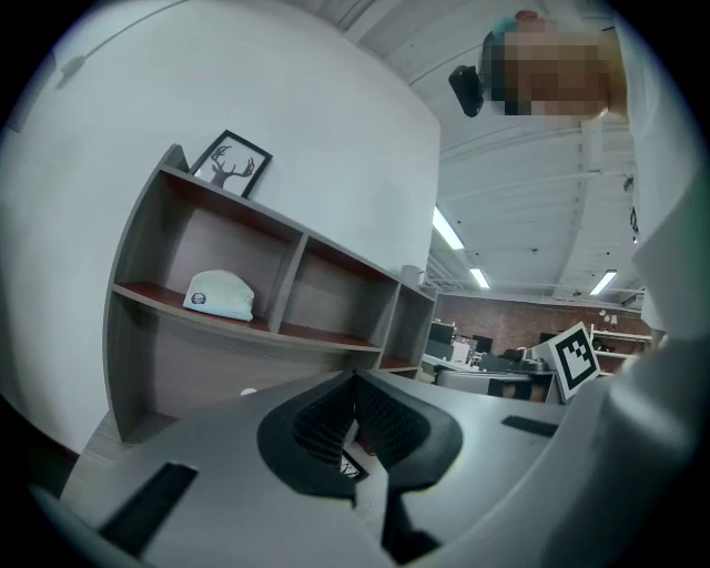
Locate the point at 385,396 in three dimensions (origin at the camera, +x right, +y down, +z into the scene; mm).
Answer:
(16, 58, 77)

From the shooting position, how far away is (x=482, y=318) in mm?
3898

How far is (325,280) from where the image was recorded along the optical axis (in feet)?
1.634

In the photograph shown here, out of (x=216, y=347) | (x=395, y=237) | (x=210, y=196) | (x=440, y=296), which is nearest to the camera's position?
(x=210, y=196)

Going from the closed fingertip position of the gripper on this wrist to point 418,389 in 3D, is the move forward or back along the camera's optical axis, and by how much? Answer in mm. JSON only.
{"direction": "back", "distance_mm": 29}

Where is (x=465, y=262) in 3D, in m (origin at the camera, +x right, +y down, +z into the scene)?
(2.406, -0.497, 3.272)

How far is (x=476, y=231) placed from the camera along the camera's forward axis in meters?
2.364

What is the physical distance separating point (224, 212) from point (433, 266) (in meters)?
4.210

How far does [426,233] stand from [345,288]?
576 mm

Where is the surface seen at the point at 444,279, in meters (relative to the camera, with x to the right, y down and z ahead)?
(2.396, -0.161, 4.210)

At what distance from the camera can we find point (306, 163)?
0.437 meters

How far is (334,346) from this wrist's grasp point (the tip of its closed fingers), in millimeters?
284

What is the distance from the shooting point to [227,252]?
0.336m

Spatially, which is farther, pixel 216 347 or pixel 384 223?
pixel 384 223

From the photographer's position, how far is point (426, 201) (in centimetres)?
83.3

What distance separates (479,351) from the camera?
3394 millimetres

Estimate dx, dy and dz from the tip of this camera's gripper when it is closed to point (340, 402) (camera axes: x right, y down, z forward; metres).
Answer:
(-0.017, 0.017, -0.022)

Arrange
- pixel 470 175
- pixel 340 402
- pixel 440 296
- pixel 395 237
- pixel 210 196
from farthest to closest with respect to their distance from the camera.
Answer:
pixel 440 296 → pixel 470 175 → pixel 395 237 → pixel 210 196 → pixel 340 402

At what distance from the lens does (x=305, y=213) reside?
449 millimetres

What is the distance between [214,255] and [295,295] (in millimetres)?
227

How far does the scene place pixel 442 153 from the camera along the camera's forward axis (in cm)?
143.4

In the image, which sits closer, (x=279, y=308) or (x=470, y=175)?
(x=279, y=308)

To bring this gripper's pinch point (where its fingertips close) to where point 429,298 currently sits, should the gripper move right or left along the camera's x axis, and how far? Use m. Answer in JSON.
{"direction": "right", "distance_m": 0.280}

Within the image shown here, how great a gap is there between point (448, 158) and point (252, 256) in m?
2.151

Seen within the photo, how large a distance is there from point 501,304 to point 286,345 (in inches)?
206.80

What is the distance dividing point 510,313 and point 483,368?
2.998 metres

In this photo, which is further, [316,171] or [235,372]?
[316,171]
